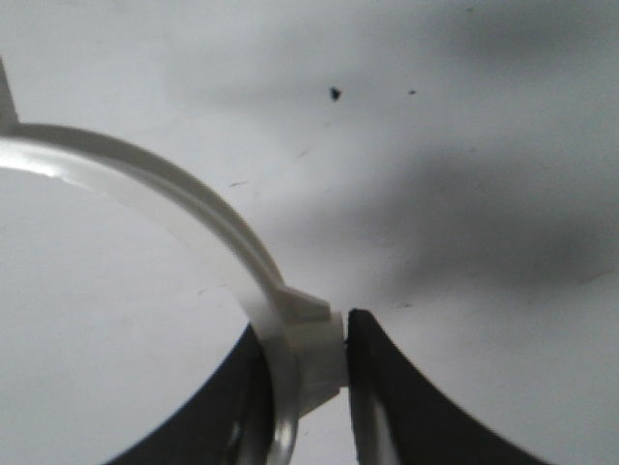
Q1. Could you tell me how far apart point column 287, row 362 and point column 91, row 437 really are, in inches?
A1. 7.6 in

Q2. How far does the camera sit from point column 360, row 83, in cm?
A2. 20.4 cm

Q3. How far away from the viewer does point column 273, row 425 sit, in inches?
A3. 4.0 in

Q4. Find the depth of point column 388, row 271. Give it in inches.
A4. 8.8 in

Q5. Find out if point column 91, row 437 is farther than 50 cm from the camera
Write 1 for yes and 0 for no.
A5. 0

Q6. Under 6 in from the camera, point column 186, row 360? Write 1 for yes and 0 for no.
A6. 0

